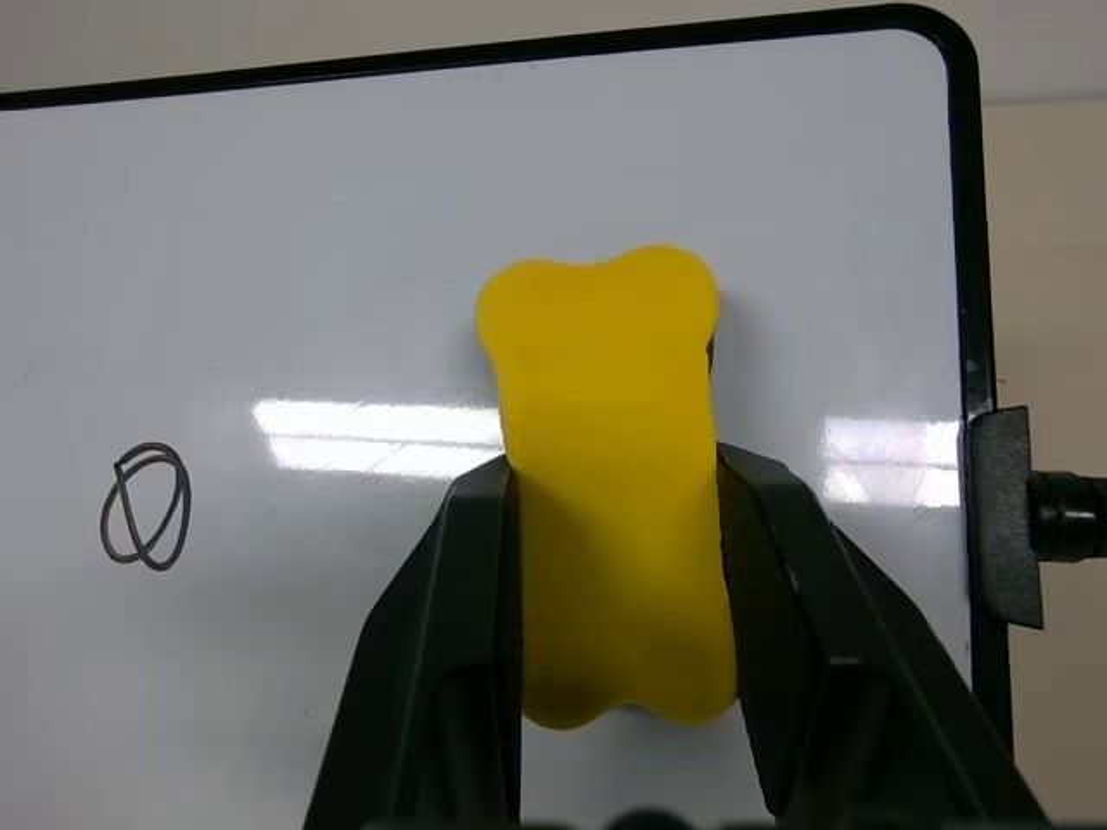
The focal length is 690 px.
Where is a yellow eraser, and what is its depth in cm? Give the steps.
Position in the image: (606, 502)
Edges: (595, 262), (616, 708)
Span in the image = √((616 − 595)² + (708 − 262)²) = 446 px
Physical span ≈ 6.2 cm
Depth = focal length × physical span / span in the image = 690 × 6.2 / 446 = 9.6 cm
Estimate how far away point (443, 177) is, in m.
0.13
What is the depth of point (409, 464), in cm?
12.3
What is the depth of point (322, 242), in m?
0.13
